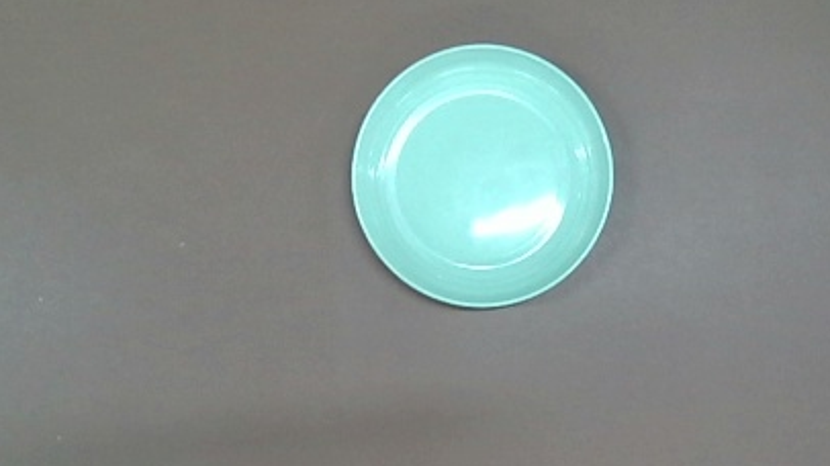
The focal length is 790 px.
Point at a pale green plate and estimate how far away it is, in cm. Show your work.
Position in the image: (485, 172)
Edges: (423, 58), (541, 294)
Span in pixels = sqrt((541 - 423)**2 + (294 - 58)**2) = 264 px
Actual span ~ 20.1 cm
Distance = focal length * actual span / span in pixels = 790 * 20.1 / 264 = 60.1 cm
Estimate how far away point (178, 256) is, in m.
0.629
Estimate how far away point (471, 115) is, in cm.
61.8
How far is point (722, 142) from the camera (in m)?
0.617
